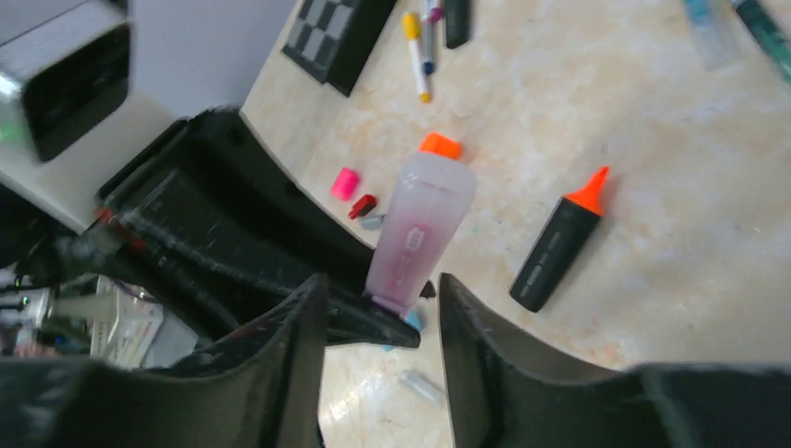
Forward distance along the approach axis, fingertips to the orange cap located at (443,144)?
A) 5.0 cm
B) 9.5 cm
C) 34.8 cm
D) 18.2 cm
D
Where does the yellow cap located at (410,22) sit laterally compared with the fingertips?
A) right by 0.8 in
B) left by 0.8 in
A
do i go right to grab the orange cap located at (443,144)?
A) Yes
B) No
A
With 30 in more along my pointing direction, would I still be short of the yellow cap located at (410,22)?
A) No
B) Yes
A
